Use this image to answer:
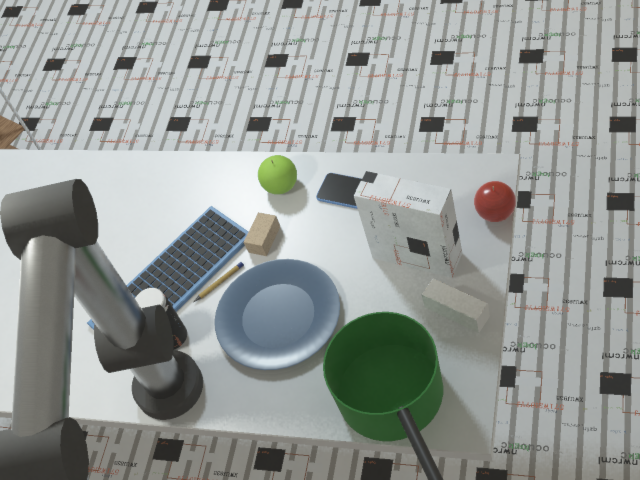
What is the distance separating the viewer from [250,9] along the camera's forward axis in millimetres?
3556

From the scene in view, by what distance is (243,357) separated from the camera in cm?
194.5

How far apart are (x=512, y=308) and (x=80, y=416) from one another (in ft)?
3.939

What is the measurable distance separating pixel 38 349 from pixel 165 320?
394 millimetres

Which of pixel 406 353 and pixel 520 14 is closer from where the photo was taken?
pixel 406 353

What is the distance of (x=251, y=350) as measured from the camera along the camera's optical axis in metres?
1.955

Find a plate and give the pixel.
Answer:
(277,314)

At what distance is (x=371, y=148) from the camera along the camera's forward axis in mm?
3078

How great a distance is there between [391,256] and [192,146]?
1.398 m

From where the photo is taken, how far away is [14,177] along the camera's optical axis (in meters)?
2.371

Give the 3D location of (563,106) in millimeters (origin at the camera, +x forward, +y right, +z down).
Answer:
(3015, 717, -393)

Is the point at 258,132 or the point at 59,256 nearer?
the point at 59,256

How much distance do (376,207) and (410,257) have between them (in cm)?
15.3

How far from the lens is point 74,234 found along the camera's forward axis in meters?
1.478

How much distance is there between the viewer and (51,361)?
1446 mm

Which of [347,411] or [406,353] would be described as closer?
[347,411]

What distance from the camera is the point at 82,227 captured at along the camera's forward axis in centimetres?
148.7

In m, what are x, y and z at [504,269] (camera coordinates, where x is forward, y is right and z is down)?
(1.951, 0.352, 0.056)
